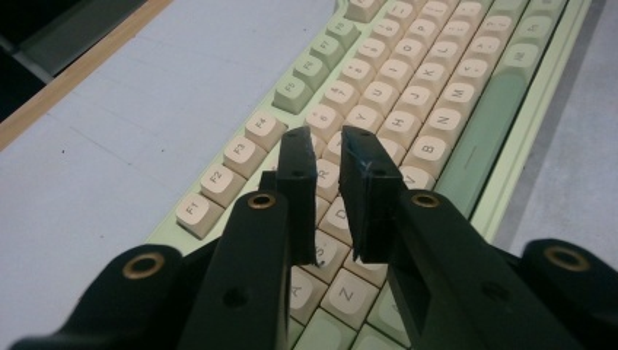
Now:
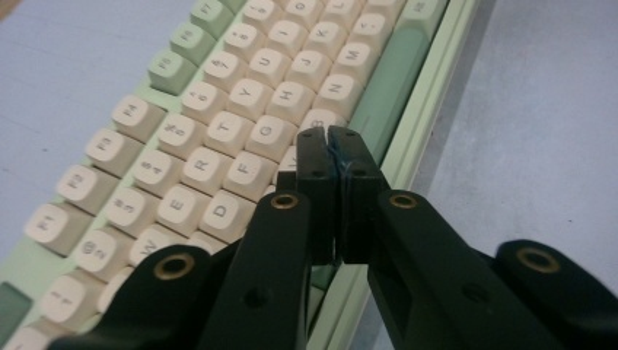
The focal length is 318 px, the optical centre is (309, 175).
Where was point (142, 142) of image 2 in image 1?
[266, 150]
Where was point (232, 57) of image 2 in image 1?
[348, 86]
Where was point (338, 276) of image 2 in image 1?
hidden
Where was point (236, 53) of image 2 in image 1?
[352, 83]
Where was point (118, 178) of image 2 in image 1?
[245, 179]
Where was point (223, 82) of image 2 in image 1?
[340, 107]
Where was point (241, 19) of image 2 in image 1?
[355, 56]
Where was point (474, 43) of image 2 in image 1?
[564, 90]
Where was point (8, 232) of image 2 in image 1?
[131, 216]
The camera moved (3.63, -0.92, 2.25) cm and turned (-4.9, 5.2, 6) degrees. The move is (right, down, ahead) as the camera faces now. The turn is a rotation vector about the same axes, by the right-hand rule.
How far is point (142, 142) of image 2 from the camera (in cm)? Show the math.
In image 1: (266, 150)
Lens distortion: small
With the camera's turn undone = (266, 150) rotated by (4.9, -5.2, -6) degrees = (232, 128)
Shift in x = 232 - 142 = 90 px
Pixels from centre = 232 - 309 = -77 px
Depth = (focal length * move right - pixels from centre * move ahead) / shift = (318 * 3.63 - (-77) * 2.25) / 90 = (1154.34 - (-173.25)) / 90 = 1327.59 / 90 = 14.8 cm
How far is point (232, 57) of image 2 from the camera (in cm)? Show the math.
In image 1: (348, 86)
Lens distortion: small
With the camera's turn undone = (348, 86) rotated by (4.9, -5.2, -6) degrees = (309, 54)
Shift in x = 309 - 232 = 77 px
Pixels from centre = 309 - 309 = 0 px
Depth = (focal length * move right - pixels from centre * move ahead) / shift = (318 * 3.63 - 0 * 2.25) / 77 = (1154.34 - 0) / 77 = 1154.34 / 77 = 15.0 cm
